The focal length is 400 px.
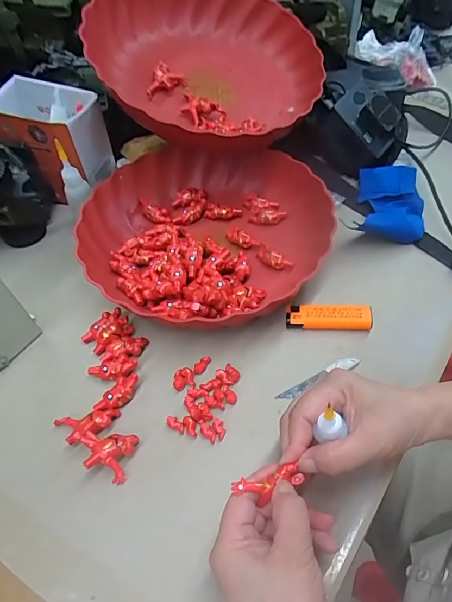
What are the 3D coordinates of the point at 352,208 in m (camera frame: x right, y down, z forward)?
(0.154, -0.107, 0.489)

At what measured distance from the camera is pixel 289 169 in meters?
0.464

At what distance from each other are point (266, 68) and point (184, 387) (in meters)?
0.413

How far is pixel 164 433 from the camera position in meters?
0.324

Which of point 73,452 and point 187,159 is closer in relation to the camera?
point 73,452

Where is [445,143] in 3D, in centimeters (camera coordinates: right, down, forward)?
(31.5, -21.9, 57.6)

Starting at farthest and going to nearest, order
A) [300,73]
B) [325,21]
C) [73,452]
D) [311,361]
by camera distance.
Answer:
[325,21], [300,73], [311,361], [73,452]

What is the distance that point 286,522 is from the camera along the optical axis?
217mm

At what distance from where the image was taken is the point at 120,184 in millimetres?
481

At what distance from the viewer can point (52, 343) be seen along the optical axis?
15.84 inches

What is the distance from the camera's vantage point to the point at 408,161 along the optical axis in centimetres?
52.9

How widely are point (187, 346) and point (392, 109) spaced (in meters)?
0.376

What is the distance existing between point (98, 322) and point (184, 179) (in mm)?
204

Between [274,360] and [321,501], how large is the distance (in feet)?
0.424

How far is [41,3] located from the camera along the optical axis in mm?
546

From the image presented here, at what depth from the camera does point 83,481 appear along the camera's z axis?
0.995 ft

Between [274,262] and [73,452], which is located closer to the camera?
[73,452]

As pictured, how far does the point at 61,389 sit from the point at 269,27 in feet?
1.586

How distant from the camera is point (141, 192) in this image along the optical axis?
0.512m

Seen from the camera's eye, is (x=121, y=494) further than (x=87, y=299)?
No

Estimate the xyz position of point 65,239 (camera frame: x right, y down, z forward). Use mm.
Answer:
(-173, -61, 494)

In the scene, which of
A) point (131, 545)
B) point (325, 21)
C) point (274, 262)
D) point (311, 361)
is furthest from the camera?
point (325, 21)

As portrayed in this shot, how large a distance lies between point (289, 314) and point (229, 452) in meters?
0.139
